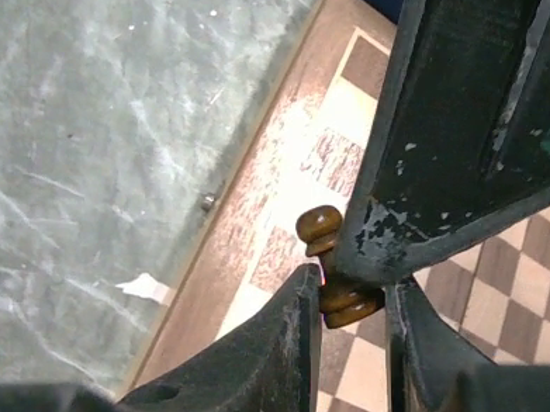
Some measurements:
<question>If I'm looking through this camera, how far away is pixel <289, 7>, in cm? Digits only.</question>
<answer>35.3</answer>
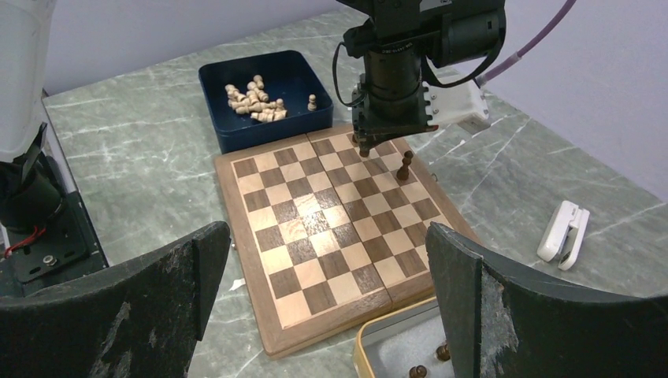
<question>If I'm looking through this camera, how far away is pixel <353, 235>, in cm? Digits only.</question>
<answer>42.9</answer>
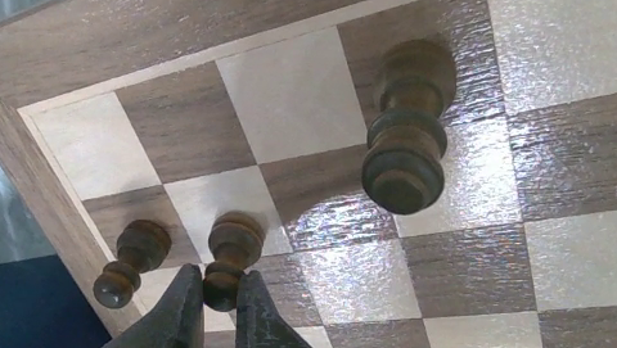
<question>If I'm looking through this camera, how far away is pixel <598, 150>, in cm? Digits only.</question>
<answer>12.9</answer>
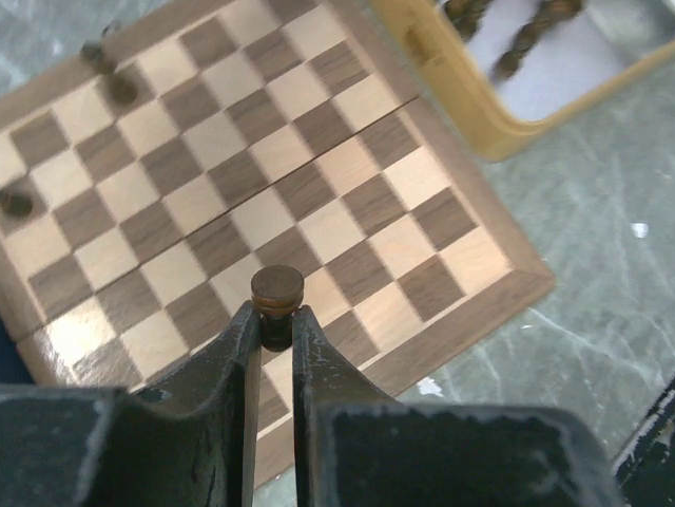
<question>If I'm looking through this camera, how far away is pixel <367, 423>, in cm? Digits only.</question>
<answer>3.4</answer>
